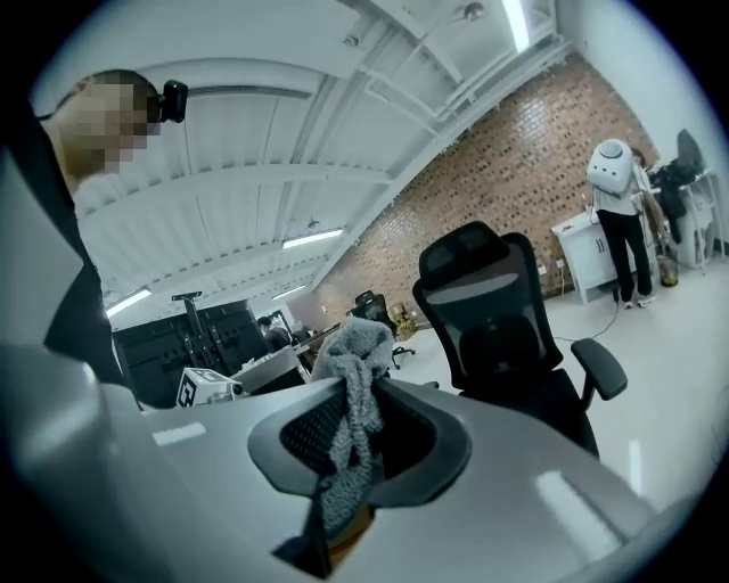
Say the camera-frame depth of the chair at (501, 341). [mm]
approximately 562 millimeters
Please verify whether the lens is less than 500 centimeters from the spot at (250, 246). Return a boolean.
true
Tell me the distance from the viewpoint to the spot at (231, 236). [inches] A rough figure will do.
approximately 83 inches
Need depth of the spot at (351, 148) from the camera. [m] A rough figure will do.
approximately 1.80 meters
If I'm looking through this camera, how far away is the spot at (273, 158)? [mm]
approximately 1417 millimeters
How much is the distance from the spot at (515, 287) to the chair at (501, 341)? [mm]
approximately 215 millimeters
